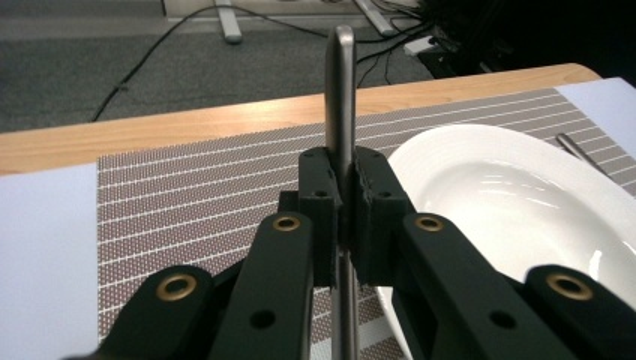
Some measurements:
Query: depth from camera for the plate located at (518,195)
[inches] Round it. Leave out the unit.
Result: 9
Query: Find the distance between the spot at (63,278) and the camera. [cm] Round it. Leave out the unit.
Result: 17
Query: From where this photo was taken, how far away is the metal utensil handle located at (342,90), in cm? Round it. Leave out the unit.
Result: 9
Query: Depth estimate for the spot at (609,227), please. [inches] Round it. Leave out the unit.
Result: 9
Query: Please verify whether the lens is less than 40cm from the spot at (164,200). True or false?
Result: True.
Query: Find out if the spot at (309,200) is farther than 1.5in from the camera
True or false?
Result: True.
